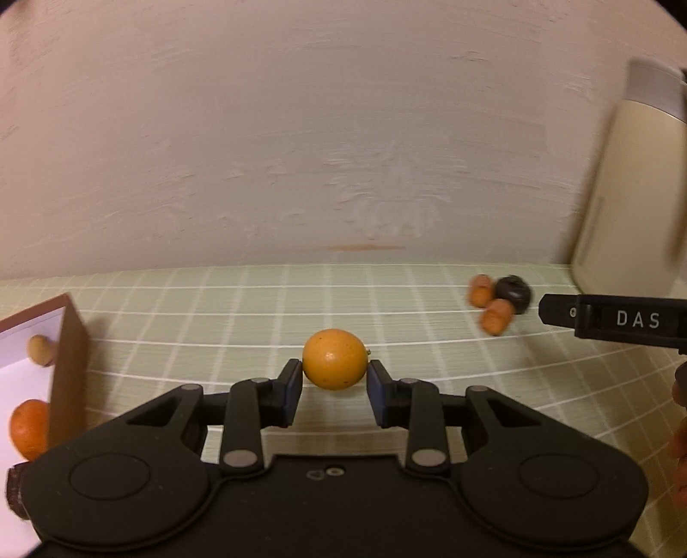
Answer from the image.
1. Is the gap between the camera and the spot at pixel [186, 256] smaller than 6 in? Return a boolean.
False
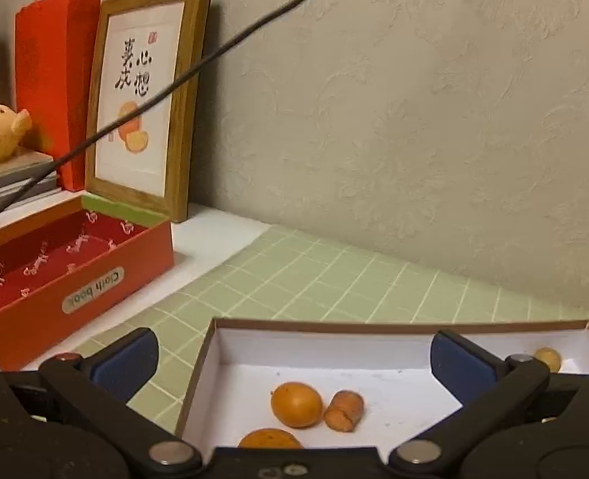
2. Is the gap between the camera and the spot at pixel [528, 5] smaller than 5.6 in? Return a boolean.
False
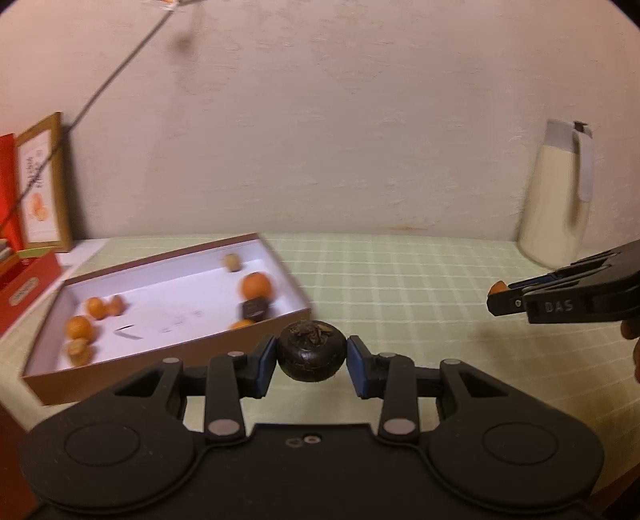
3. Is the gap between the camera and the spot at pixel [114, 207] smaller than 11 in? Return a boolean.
False
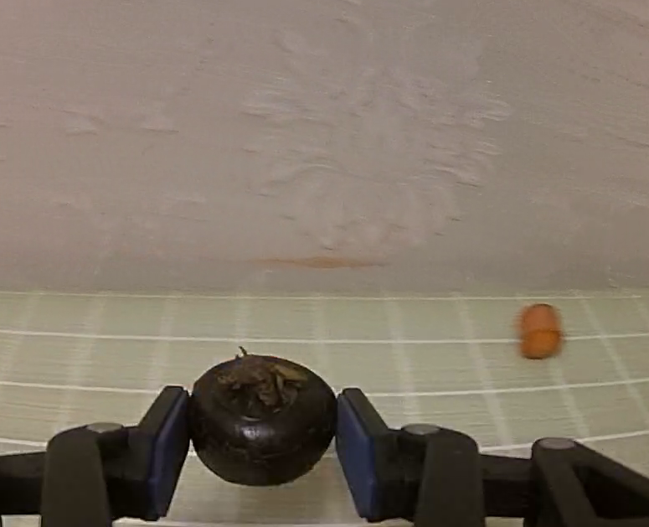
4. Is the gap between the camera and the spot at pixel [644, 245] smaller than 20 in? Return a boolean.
True
